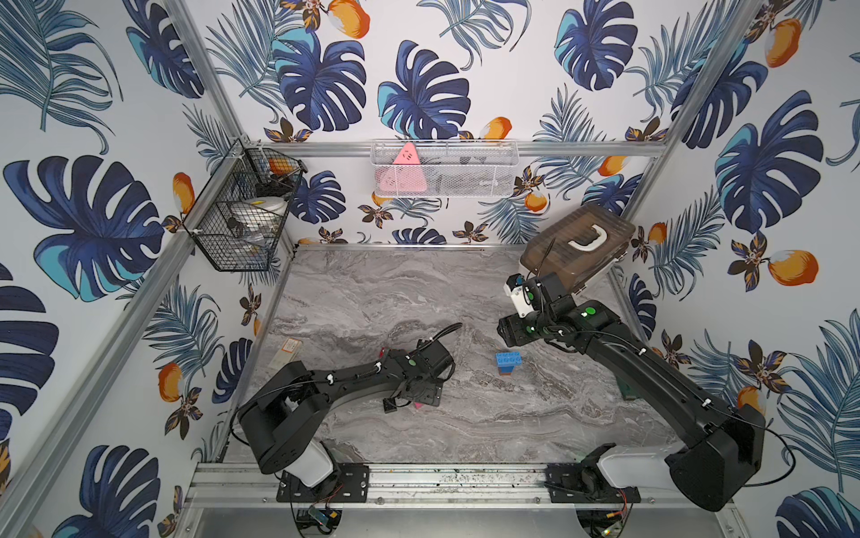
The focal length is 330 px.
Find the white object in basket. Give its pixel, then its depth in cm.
(261, 217), 82.5 cm
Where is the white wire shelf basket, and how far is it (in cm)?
(444, 167), 103.8 cm
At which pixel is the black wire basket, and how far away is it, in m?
(238, 223), 0.838 m
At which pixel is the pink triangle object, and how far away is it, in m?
(406, 172), 0.938 m
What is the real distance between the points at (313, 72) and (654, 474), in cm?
107.6
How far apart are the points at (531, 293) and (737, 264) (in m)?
0.493
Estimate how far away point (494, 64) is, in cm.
80.1
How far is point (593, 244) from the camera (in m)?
0.953
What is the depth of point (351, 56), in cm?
78.4
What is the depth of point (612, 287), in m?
1.150
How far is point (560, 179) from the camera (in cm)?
105.8
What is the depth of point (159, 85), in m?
0.680
